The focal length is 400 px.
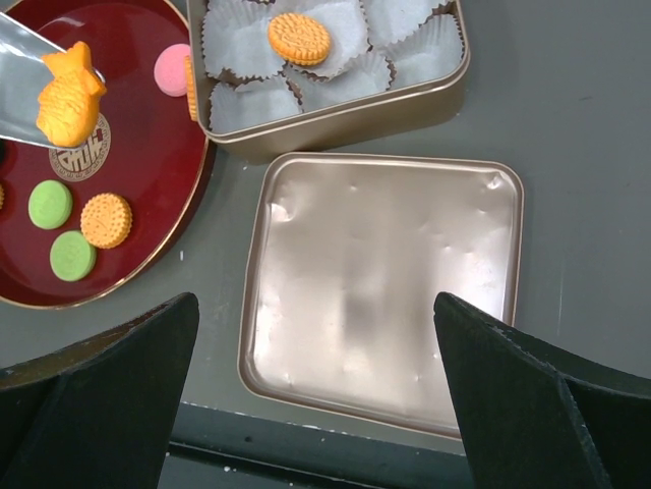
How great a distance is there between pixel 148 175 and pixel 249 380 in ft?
0.640

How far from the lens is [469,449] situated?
4.54 inches

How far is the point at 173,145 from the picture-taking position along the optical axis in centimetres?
34.3

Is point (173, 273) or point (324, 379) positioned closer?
point (324, 379)

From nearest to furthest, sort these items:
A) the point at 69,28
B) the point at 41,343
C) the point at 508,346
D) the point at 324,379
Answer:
the point at 508,346, the point at 324,379, the point at 41,343, the point at 69,28

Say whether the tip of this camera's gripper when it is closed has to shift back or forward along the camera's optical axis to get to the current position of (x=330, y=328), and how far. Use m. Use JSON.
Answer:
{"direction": "forward", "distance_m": 0.146}

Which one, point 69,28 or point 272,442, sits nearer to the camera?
point 272,442

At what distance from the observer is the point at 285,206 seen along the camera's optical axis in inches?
12.38

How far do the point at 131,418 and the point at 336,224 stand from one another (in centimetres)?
22.1

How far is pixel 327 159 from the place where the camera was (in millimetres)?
309

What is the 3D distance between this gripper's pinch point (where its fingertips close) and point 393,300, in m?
0.147

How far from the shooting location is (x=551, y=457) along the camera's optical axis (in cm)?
7.4

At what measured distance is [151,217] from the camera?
0.340 meters

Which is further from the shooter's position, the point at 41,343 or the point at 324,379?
the point at 41,343

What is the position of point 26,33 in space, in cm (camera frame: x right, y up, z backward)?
(-18.7, 13.4, -24.7)

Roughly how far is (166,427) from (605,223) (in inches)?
10.97

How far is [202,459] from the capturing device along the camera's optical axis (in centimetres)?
30.9

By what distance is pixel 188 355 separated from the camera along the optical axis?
0.138 meters

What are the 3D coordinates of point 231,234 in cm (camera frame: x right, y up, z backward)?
(-7.6, 1.1, -32.5)

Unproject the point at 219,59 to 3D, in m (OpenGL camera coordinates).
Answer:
(-0.083, 0.148, -0.311)

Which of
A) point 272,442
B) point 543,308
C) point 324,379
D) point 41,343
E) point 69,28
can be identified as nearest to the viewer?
point 543,308

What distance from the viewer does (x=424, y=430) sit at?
0.882 feet

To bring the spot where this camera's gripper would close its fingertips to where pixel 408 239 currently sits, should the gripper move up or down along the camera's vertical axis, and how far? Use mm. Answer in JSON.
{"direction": "up", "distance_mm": 26}

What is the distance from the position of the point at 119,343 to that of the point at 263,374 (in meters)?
0.223

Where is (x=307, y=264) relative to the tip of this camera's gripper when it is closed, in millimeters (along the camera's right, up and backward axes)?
(-10, 8, -156)

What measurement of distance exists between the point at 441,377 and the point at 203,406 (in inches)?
7.29

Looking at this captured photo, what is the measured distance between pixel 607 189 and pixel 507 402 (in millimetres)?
233
